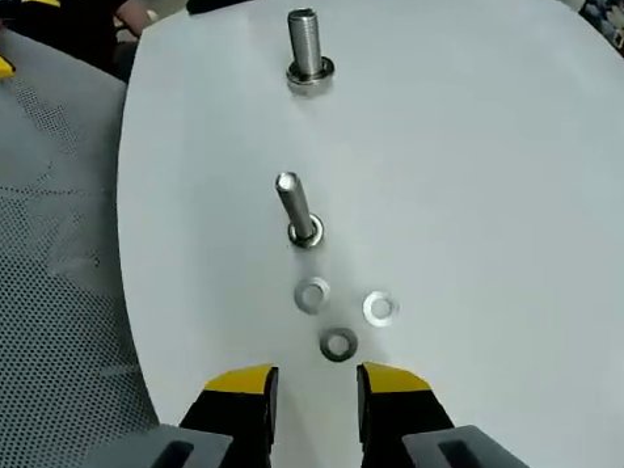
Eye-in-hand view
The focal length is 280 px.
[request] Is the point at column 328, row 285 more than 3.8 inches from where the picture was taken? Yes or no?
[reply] yes
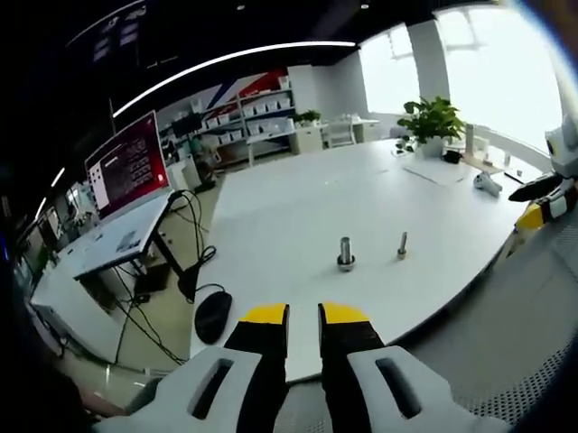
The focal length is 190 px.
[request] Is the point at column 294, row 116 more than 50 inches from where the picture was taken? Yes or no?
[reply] yes
